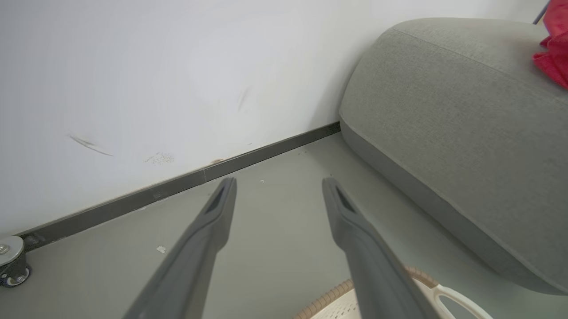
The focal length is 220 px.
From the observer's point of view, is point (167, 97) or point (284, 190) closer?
point (167, 97)

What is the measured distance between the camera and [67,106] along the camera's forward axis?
0.875 ft

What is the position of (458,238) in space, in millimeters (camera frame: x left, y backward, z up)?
(-368, -444, -181)

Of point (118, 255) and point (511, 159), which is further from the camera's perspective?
point (118, 255)

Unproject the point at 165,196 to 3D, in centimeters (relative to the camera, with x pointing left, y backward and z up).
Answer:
(25.2, -45.6, -9.1)

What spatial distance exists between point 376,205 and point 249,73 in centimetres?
40.8

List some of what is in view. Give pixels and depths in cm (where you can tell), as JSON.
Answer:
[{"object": "small castor", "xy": [11, 261]}, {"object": "wall", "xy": [132, 67], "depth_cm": 28.3}, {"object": "dark skirting board", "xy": [177, 188], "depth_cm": 46.3}]

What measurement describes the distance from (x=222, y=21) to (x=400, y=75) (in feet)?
1.068

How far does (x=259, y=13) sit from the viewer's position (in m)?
0.329

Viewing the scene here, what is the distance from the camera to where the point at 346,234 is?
0.075 metres

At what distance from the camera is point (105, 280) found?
337 millimetres

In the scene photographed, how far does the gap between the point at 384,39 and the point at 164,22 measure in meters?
0.397

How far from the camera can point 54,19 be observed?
211 millimetres

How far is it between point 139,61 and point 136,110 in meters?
0.075

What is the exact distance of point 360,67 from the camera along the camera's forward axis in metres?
0.480

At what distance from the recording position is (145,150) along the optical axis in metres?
0.370

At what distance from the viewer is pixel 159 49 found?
28.7 cm
